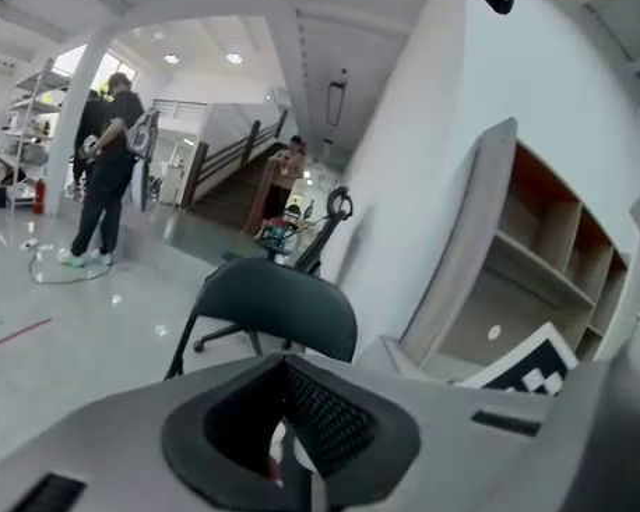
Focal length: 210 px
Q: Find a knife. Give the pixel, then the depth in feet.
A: I don't see the knife anywhere in the frame.
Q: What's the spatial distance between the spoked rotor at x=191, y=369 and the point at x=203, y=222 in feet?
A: I can't see the spoked rotor here.
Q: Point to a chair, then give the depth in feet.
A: x=273, y=307, 1.7ft
